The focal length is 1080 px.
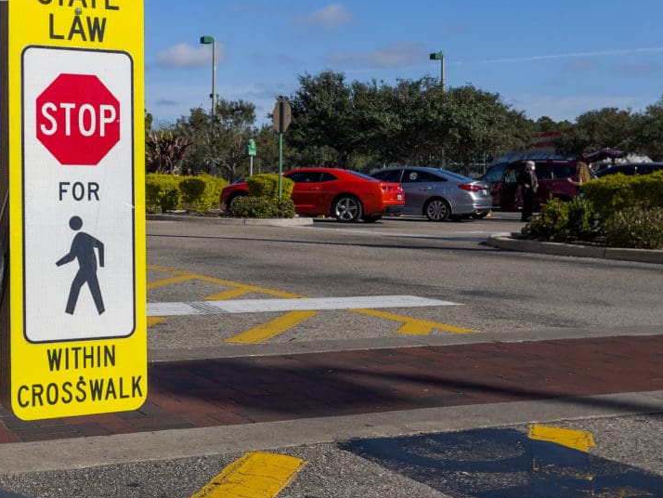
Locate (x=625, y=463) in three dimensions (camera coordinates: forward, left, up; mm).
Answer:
(4877, -1325, -966)

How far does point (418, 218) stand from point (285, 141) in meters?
21.9

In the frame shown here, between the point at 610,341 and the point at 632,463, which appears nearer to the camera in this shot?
the point at 632,463

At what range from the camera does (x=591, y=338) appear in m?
8.37

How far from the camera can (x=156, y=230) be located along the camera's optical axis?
21.3 meters

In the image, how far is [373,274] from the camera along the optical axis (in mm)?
13077

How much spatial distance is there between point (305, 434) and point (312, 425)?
174 mm

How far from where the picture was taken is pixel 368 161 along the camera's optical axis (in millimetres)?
56753

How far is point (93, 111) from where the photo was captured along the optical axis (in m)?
3.11

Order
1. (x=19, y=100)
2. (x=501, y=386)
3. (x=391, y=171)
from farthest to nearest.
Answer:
1. (x=391, y=171)
2. (x=501, y=386)
3. (x=19, y=100)

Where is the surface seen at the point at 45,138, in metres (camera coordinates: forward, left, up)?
(3.03, 0.81, 0.31)

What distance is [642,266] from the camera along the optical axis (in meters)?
15.1

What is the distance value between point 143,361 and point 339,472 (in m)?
1.57

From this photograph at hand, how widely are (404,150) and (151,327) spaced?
42.1m

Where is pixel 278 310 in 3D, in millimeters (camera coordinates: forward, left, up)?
(9680, 482, -557)

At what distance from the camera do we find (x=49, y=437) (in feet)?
16.2

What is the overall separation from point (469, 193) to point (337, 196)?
3.42 metres

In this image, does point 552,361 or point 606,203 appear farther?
point 606,203

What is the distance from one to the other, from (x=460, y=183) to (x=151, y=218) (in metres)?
8.00

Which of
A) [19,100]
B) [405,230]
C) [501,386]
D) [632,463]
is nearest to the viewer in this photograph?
[19,100]

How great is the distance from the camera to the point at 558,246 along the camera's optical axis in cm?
1702

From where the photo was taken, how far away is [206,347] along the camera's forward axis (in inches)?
294

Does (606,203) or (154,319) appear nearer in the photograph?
(154,319)
